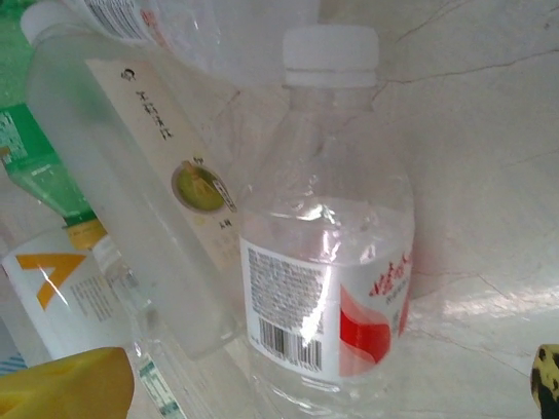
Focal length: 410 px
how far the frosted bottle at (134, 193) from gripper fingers 0.143 metres
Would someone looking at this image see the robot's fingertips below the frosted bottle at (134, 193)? yes
